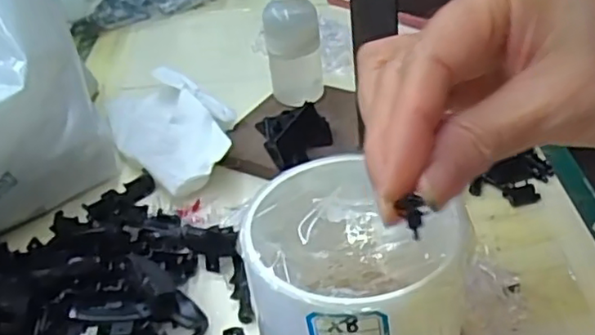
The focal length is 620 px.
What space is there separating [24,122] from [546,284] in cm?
26.5

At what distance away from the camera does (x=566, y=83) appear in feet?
0.599

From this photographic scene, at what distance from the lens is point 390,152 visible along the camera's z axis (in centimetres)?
18.1

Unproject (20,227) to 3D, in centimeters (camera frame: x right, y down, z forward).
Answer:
(-15.4, 3.4, 36.3)

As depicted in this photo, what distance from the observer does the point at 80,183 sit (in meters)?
0.376

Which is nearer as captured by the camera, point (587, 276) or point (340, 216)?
point (340, 216)

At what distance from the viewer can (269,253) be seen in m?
0.225

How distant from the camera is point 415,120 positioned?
6.99 inches

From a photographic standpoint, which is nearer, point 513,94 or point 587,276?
point 513,94

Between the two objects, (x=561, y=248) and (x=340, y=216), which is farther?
(x=561, y=248)

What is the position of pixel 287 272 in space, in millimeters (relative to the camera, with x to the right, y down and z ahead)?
(-3, 37, 217)

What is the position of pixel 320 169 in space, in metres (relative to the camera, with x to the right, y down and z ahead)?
(0.010, 0.001, 0.265)

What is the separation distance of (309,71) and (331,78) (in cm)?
5.3

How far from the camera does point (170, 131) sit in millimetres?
400

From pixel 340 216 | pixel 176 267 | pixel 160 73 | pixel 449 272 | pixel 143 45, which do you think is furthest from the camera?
pixel 143 45

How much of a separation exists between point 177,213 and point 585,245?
0.724 feet

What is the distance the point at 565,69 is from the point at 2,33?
0.260 meters

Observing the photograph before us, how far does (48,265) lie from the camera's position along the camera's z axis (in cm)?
31.5

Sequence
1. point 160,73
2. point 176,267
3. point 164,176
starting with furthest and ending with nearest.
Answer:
point 160,73 → point 164,176 → point 176,267

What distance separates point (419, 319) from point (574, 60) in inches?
3.87

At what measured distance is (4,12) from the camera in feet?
1.037

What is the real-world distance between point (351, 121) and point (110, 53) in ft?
0.794

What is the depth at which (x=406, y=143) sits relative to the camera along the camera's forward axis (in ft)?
0.581
